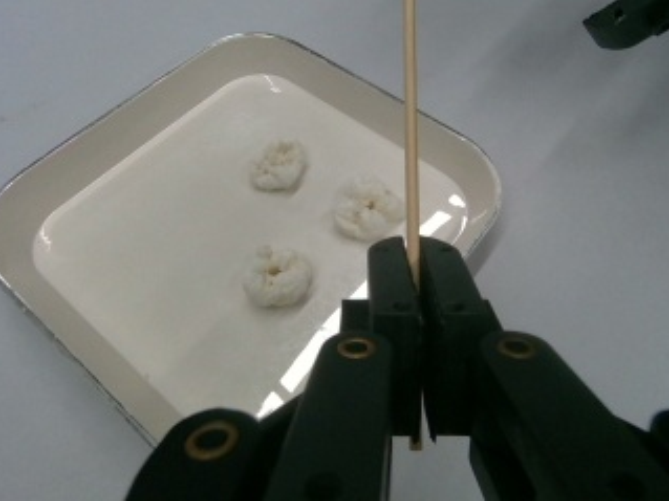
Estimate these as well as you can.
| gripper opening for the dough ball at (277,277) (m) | 0.022 |
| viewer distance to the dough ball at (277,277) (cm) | 15.7 |
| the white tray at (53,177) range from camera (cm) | 17.8 |
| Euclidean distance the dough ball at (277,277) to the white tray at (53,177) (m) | 0.102 |
